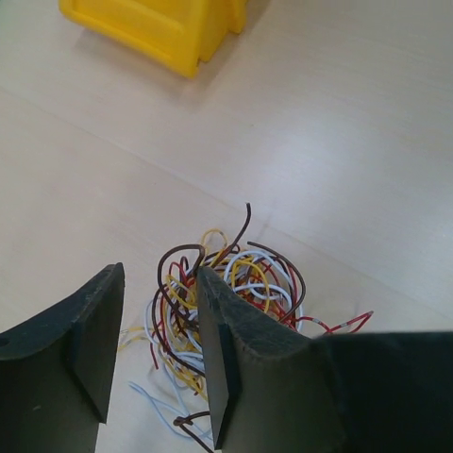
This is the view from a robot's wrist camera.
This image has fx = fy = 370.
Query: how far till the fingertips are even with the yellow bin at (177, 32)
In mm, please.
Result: 158 millimetres
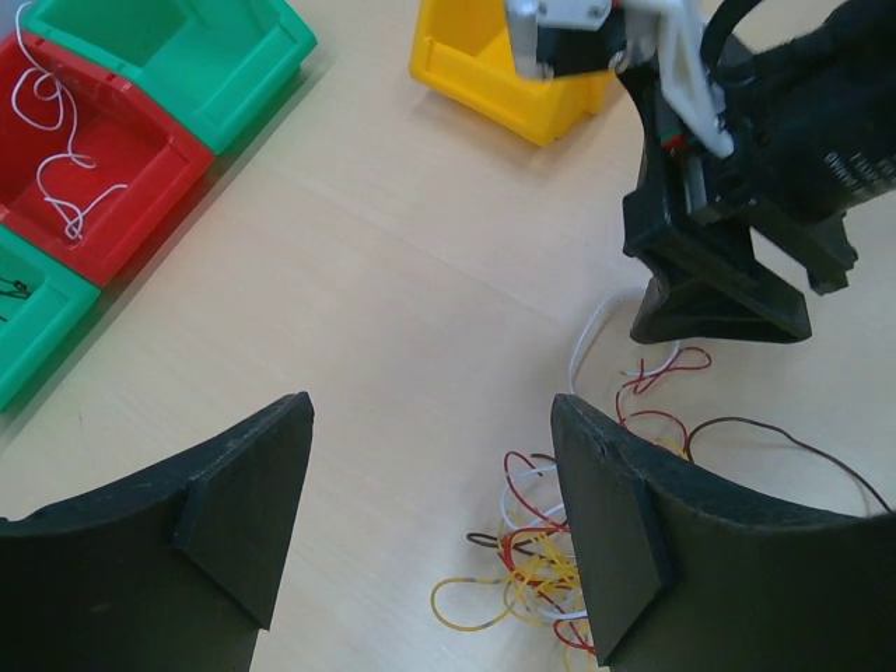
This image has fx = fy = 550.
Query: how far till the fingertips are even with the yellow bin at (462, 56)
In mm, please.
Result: 285 millimetres
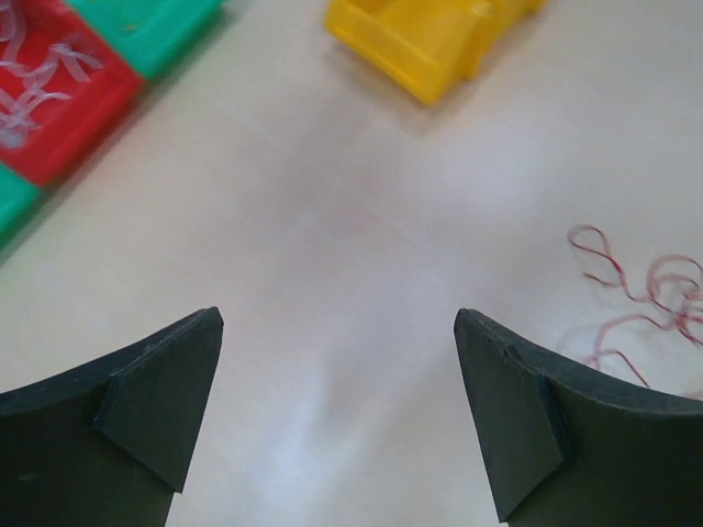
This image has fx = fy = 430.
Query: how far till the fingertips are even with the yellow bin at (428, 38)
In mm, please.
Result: 303 millimetres
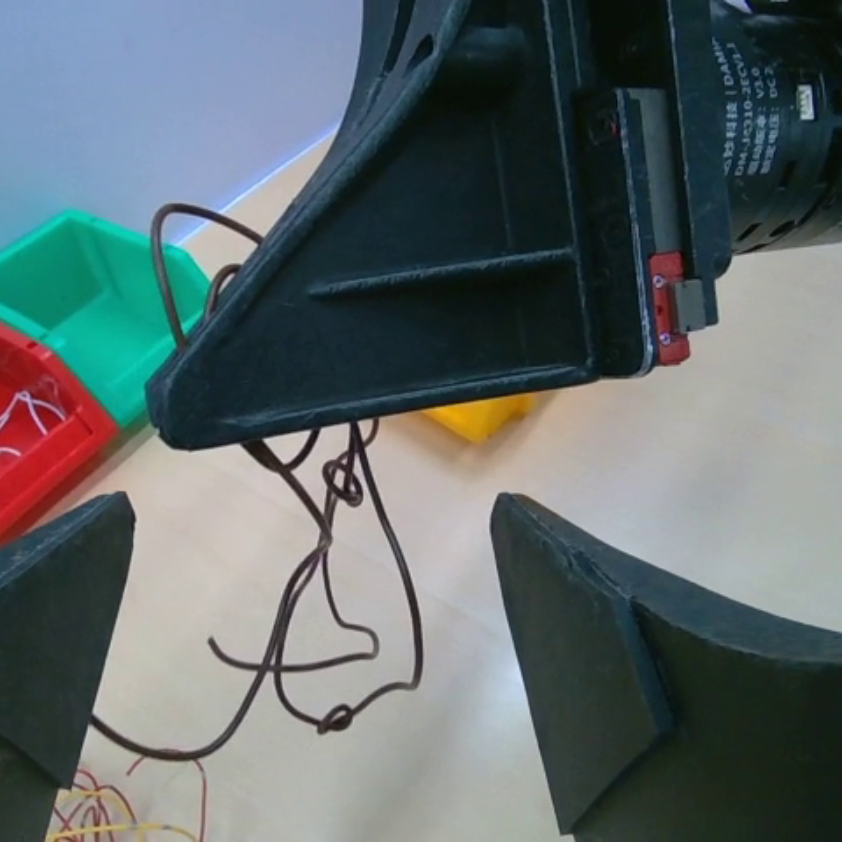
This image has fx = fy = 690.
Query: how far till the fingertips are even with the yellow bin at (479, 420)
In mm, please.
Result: 179 millimetres
